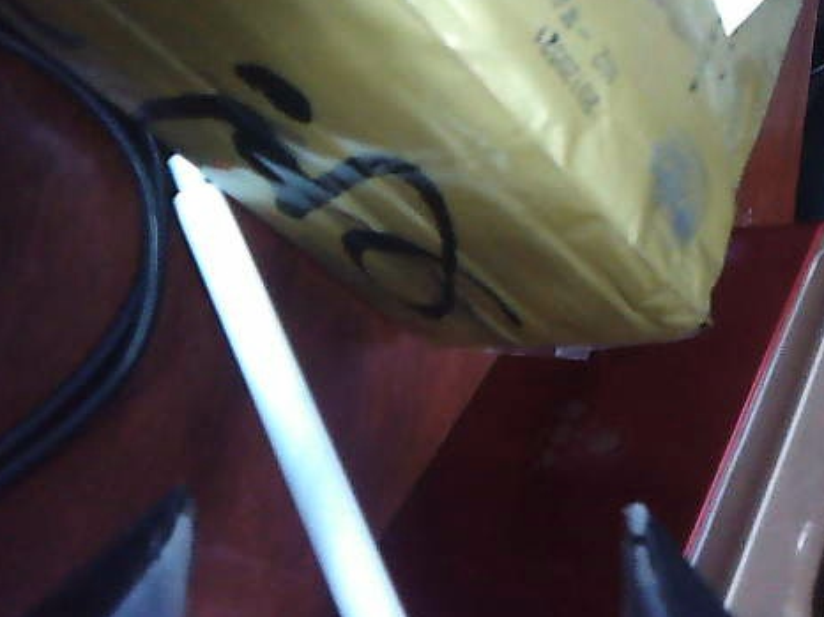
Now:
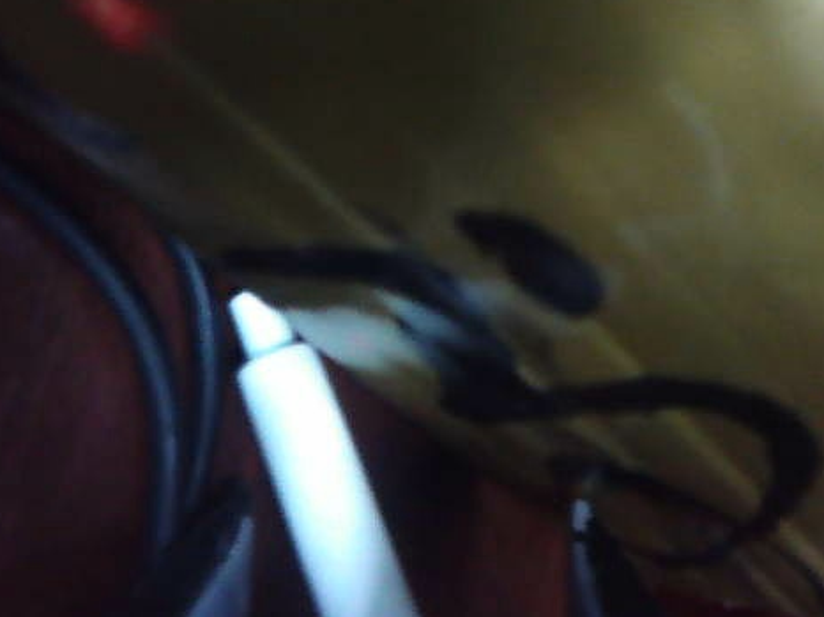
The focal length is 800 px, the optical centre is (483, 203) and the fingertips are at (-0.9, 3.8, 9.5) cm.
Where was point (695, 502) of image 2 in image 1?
[417, 249]
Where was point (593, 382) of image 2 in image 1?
[333, 167]
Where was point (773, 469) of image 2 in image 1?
[430, 209]
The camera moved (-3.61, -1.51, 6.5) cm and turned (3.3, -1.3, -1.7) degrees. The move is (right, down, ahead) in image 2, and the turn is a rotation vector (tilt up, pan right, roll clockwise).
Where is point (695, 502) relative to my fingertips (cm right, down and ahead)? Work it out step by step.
Same point in image 1: (417, 249)
Lens distortion: small
With the camera's turn undone = (417, 249) rotated by (-3.3, 1.3, 1.7) degrees = (433, 294)
Shift in x = 433 − 695 = -262 px
Pixels from centre = 433 − 483 = -50 px
Depth = (focal length × move right − pixels from centre × move ahead) ÷ shift = (800 × (-3.61) − (-50) × 6.5) ÷ (-262) = (-2888 − (-325)) ÷ (-262) = -2563 ÷ (-262) = 9.8 cm
Right of the camera = (x − centre x) × depth ÷ focal length = (695 − 483) × 9.8 ÷ 800 = 2.6 cm
Down from the camera = (y − centre y) × depth ÷ focal length = (502 − 203) × 9.8 ÷ 800 = 3.7 cm
Offset = (right, down, depth) − fingertips = (2.6, 3.7, 9.8) − (-0.9, 3.8, 9.5) = (3.5, -0.1, 0.3) cm
Between the fingers? maybe
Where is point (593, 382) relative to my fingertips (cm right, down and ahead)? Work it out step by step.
Same point in image 1: (333, 167)
Lens distortion: small
With the camera's turn undone = (333, 167) rotated by (-3.3, 1.3, 1.7) degrees = (352, 209)
Shift in x = 352 − 593 = -241 px
Pixels from centre = 352 − 483 = -131 px
Depth = (focal length × move right − pixels from centre × move ahead) ÷ shift = (800 × (-3.61) − (-131) × 6.5) ÷ (-241) = (-2888 − (-851.5)) ÷ (-241) = -2036.5 ÷ (-241) = 8.5 cm
Right of the camera = (x − centre x) × depth ÷ focal length = (593 − 483) × 8.5 ÷ 800 = 1.2 cm
Down from the camera = (y − centre y) × depth ÷ focal length = (382 − 203) × 8.5 ÷ 800 = 1.9 cm
Offset = (right, down, depth) − fingertips = (1.2, 1.9, 8.5) − (-0.9, 3.8, 9.5) = (2.1, -1.9, -1.0) cm
Between the fingers? no
